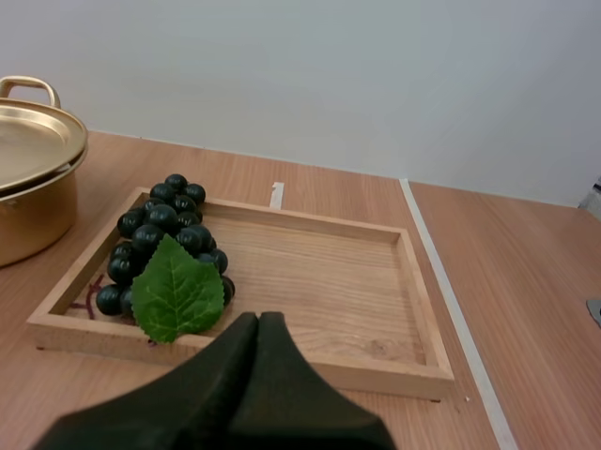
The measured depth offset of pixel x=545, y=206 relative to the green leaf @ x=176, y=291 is 28.4cm.
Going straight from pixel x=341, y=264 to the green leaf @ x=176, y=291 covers 15.3cm.
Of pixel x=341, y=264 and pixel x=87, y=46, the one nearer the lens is pixel x=341, y=264.
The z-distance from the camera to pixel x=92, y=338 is 21.9cm.
